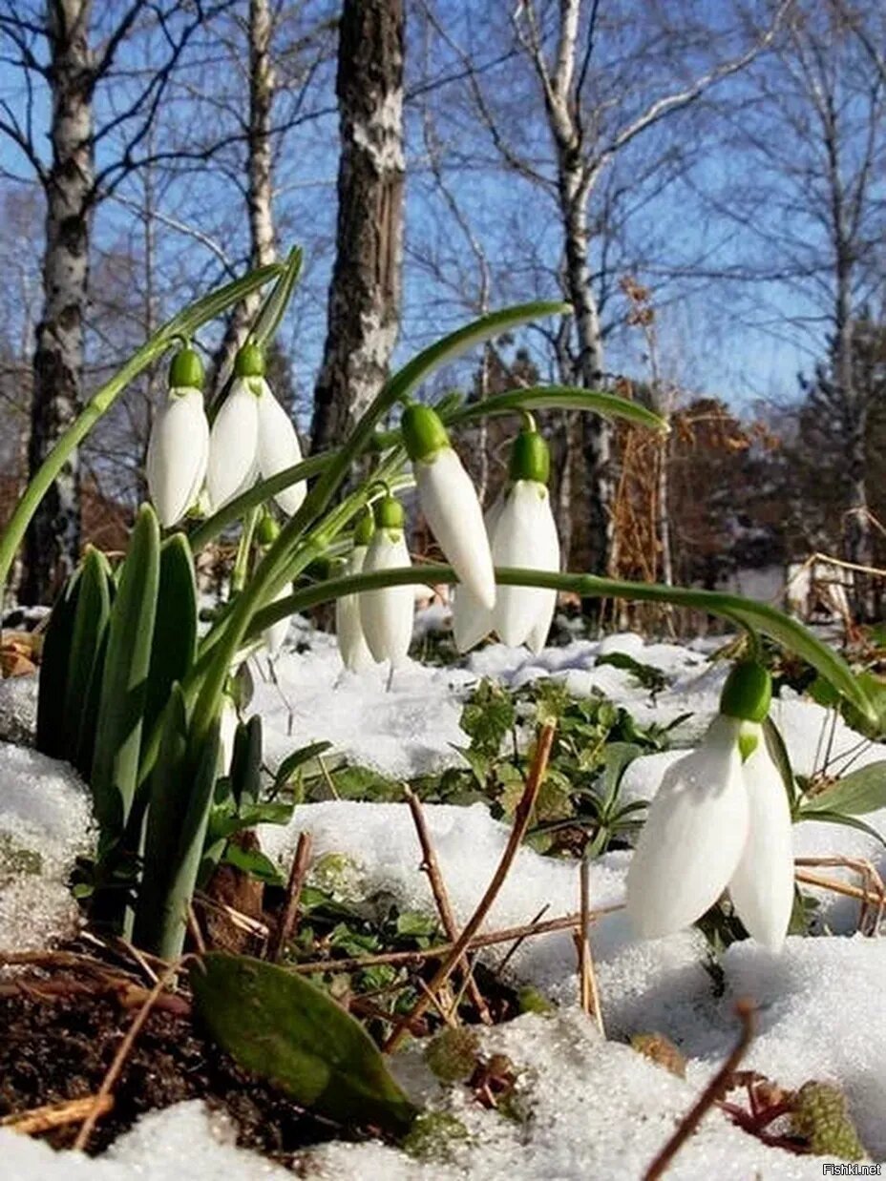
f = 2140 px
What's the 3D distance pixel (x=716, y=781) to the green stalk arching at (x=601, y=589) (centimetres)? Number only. 3.0
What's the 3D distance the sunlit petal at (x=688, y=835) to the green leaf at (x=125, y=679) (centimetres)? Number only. 8.2
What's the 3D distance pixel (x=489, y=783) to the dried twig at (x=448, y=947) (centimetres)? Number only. 11.0
